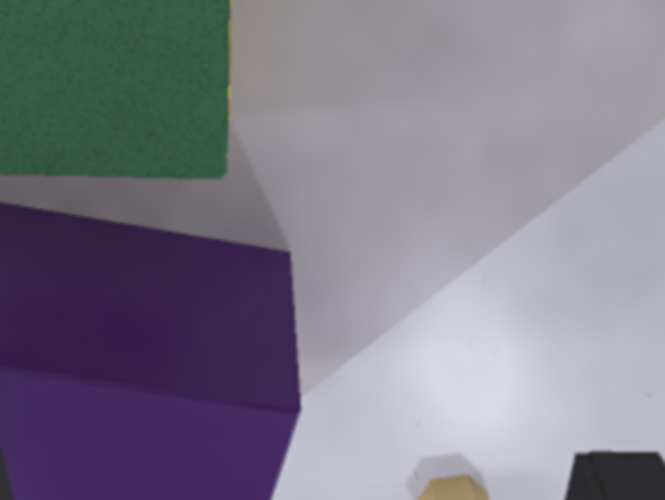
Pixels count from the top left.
Operator: Seen from the camera, which is farther off, the surface at (x=170, y=116) or the surface at (x=81, y=237)?
Robot: surface at (x=81, y=237)
Operator: Can you measure the surface at (x=659, y=175) to the block at (x=51, y=361)? Use meters. Leave out the unit.
Robot: 0.191
Operator: What's nearer the camera in this picture, the block at (x=51, y=361) or the surface at (x=530, y=450)?
Robot: block at (x=51, y=361)
Operator: The surface at (x=15, y=120) vs the surface at (x=659, y=175): is the first one farther from the camera? (Y/N)
Robot: N.
Operator: What is the distance between the surface at (x=530, y=450) and the surface at (x=15, y=120), measured point to point? Use meters. Leave out the unit.
Robot: 0.234
